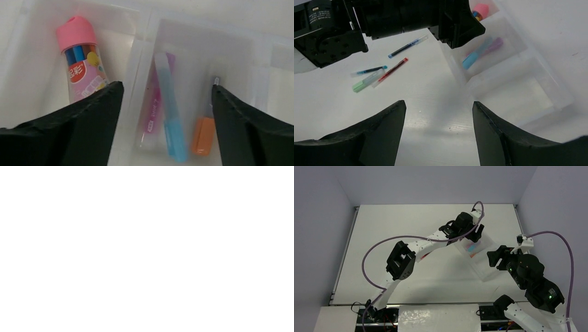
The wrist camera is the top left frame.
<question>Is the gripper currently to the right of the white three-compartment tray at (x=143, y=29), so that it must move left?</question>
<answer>yes</answer>
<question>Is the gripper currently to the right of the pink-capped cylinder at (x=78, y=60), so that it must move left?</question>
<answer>yes</answer>
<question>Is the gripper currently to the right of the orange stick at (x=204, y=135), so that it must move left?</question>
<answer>no</answer>
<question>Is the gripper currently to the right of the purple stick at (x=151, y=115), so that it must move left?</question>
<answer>yes</answer>
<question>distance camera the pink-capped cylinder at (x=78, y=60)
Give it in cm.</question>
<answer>23.4</answer>
